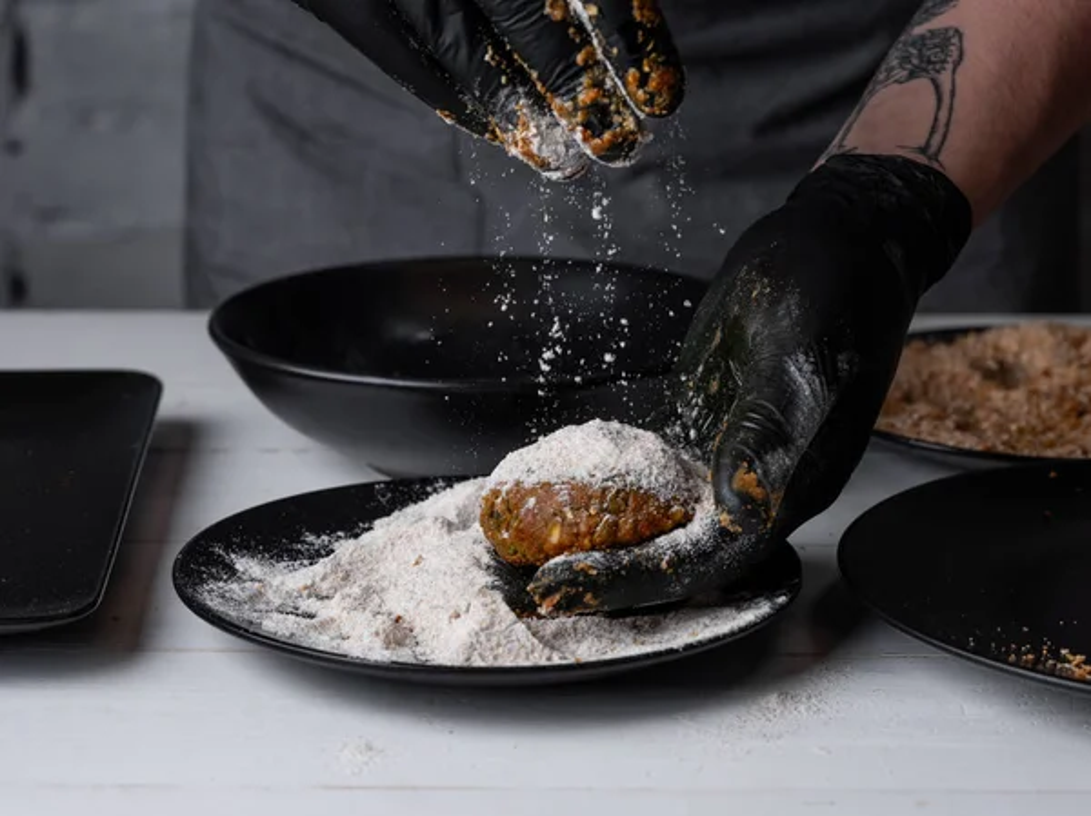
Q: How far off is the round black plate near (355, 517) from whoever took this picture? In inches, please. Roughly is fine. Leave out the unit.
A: 41
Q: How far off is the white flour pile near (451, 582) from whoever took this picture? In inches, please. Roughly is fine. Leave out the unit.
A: 37
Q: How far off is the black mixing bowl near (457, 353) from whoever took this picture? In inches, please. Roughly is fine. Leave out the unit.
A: 48
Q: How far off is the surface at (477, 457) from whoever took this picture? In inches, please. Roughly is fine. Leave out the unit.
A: 43
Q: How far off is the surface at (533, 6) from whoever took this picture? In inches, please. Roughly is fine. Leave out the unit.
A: 39
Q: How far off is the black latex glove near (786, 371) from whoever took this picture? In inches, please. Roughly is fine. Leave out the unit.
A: 39
